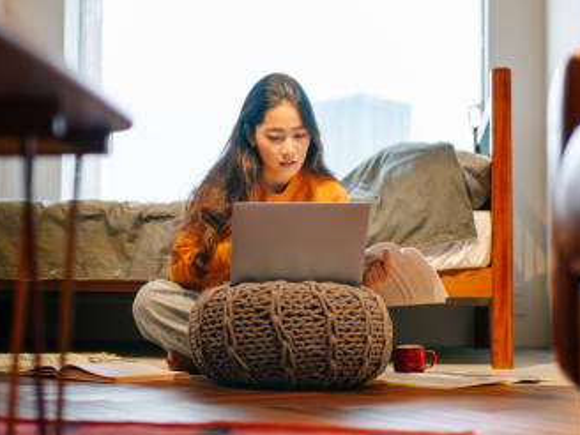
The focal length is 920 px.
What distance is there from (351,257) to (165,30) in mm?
2844

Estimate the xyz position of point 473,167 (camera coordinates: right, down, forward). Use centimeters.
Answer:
(61, -17, 316)

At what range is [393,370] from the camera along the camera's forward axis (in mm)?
2627

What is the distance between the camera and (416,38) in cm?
444

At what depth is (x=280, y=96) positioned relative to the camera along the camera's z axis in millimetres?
2326

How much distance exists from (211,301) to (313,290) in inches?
9.2

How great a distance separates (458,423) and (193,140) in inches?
126

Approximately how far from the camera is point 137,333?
3803mm

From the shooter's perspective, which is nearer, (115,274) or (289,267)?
(289,267)

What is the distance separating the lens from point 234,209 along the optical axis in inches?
78.2

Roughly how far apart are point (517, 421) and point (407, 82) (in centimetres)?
306

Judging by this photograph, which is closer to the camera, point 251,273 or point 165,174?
point 251,273

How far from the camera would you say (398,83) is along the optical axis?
4.42 metres

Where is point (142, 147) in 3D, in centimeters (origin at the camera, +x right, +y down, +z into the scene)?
(-73, -34, 451)

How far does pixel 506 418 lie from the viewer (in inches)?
61.0

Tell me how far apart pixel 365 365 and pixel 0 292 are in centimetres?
189

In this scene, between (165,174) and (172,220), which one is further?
(165,174)

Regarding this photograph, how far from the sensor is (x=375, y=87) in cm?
442

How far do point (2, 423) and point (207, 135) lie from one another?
127 inches

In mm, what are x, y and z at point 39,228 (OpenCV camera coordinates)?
(-889, 40, 3220)

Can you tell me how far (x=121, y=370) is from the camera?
89.5 inches

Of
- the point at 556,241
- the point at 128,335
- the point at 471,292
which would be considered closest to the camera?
the point at 556,241

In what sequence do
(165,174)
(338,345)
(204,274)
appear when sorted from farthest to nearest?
(165,174) → (204,274) → (338,345)
